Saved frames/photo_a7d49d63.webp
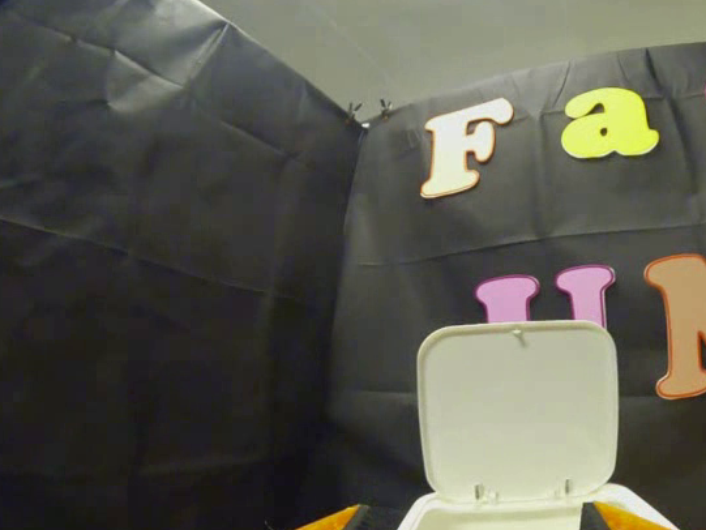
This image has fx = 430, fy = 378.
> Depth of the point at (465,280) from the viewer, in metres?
0.89
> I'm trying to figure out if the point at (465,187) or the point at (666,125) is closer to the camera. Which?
point at (666,125)
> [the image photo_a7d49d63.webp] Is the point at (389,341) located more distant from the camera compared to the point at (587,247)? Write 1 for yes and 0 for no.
1
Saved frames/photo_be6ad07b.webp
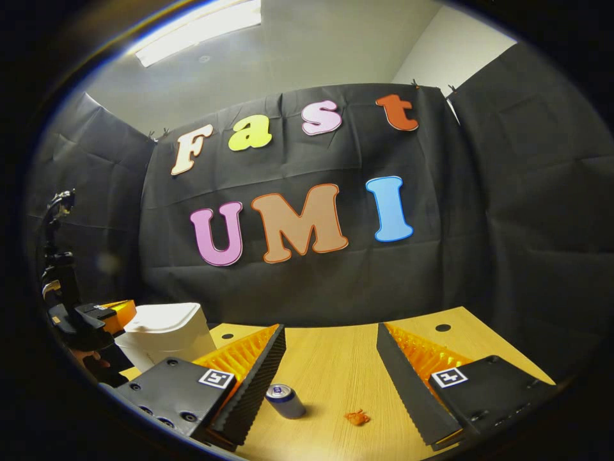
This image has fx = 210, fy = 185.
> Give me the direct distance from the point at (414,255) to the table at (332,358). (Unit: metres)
0.53
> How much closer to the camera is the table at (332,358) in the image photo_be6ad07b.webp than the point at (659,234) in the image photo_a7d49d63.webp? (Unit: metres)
0.11
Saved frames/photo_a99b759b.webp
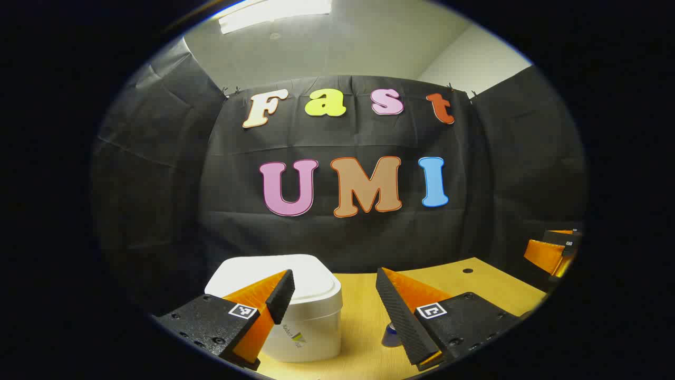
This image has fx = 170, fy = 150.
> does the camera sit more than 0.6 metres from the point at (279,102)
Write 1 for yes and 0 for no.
1
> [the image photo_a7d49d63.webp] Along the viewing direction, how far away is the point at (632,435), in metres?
0.56
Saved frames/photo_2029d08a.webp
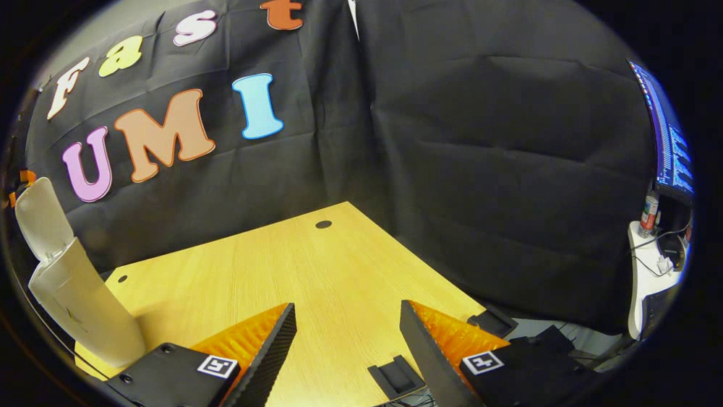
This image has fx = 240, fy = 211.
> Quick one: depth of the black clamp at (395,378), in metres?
0.24
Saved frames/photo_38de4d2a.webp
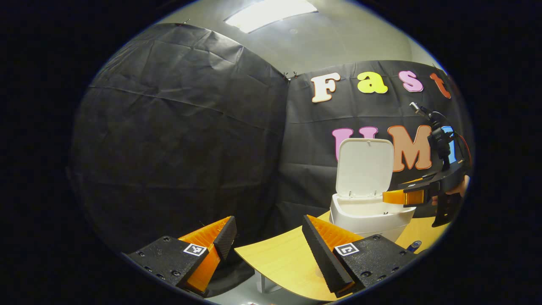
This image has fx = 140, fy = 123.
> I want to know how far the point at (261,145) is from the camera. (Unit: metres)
0.84
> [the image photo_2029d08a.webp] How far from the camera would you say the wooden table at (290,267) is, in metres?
0.56
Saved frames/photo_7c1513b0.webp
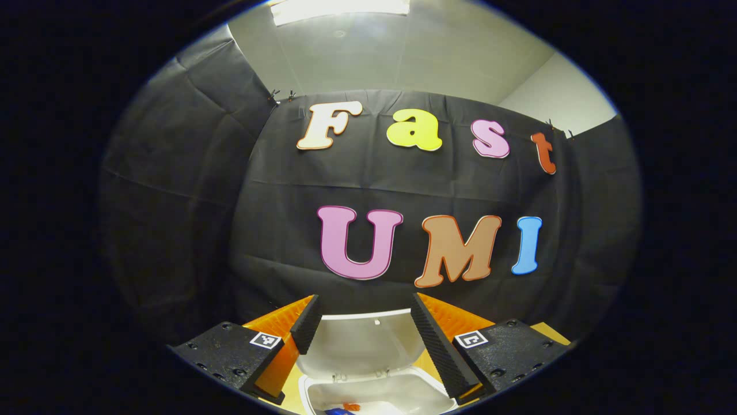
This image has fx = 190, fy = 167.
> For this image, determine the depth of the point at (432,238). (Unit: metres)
0.58
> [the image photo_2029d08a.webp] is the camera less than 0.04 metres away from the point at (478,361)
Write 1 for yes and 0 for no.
0
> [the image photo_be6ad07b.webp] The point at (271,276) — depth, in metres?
0.83
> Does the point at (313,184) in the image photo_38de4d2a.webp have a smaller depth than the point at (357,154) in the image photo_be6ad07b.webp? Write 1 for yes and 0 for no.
0
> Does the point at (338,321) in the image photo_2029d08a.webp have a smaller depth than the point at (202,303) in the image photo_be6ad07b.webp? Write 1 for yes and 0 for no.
1
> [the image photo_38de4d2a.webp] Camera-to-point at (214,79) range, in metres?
0.50
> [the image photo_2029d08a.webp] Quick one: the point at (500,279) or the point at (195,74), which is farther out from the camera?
point at (500,279)
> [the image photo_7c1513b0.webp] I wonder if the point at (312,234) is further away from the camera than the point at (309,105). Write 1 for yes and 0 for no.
0
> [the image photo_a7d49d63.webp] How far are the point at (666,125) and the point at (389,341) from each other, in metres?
0.87
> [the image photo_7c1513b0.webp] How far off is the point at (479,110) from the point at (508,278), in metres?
0.87
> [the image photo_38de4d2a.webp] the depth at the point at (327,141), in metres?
0.87
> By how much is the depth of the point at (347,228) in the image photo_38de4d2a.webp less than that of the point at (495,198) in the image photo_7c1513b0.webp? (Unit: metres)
0.37
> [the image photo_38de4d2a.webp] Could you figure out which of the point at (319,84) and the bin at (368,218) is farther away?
point at (319,84)
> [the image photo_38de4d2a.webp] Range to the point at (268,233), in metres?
1.02
